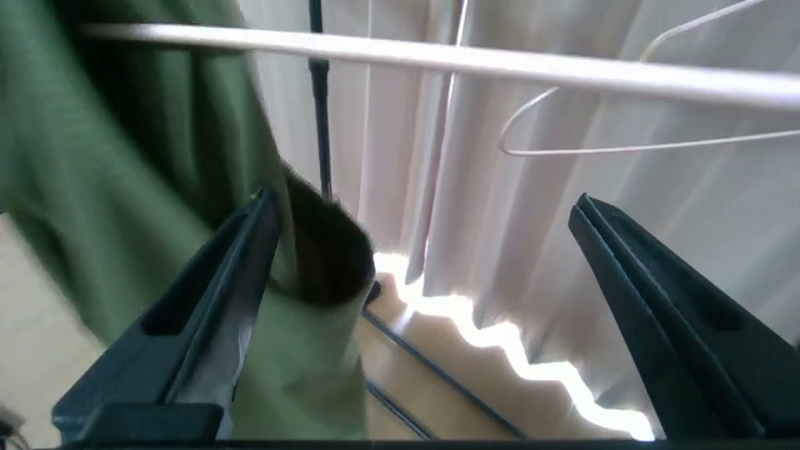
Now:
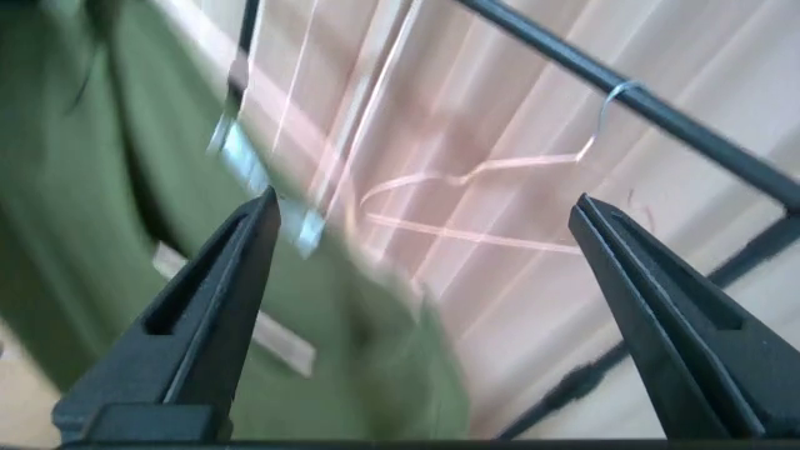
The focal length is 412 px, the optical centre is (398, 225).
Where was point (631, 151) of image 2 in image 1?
out of view
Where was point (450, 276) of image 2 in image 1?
hidden
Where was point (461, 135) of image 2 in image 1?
[581, 45]
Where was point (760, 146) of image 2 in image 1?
out of view
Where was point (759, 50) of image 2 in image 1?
out of view
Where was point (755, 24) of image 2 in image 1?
out of view
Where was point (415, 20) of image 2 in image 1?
out of view
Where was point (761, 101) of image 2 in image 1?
out of view
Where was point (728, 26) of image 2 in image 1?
out of view
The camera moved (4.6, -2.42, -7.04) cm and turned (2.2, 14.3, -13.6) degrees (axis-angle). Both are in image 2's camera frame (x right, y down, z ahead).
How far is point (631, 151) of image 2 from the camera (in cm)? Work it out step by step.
Match in image 1: out of view, so can't triangulate
Depth ≈ 56.4 cm
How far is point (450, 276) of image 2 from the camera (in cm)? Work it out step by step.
Match in image 1: hidden, so can't triangulate
Depth ≈ 83.3 cm
